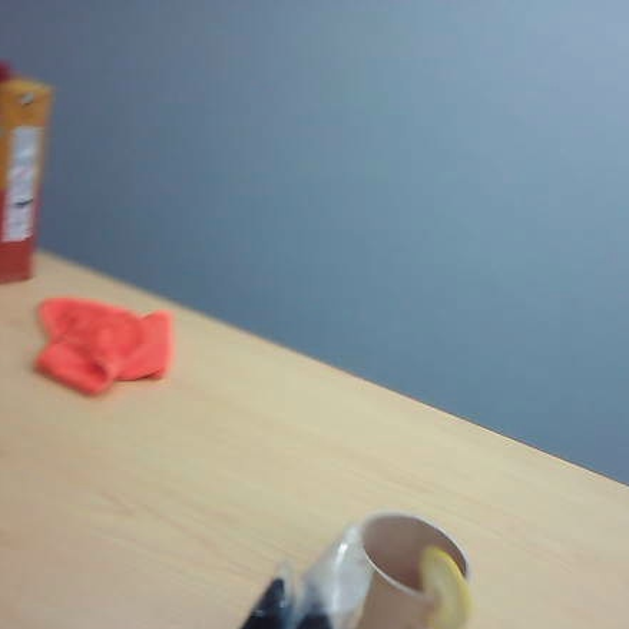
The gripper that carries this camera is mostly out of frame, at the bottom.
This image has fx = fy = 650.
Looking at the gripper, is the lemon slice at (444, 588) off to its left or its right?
Easy: right.

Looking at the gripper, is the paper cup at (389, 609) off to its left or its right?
Easy: right.

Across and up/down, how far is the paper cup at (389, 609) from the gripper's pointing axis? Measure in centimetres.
The in-plane displacement from the gripper axis to the paper cup at (389, 609) amounts to 2.8 cm to the right and 25.6 cm down.

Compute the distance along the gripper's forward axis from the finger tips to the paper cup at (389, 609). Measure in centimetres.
20.7 cm in the pointing direction.

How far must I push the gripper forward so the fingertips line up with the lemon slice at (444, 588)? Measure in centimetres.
Roughly 20.5 cm.

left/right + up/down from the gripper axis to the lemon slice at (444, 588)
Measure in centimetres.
Move the gripper 6.1 cm to the right and 23.5 cm down.

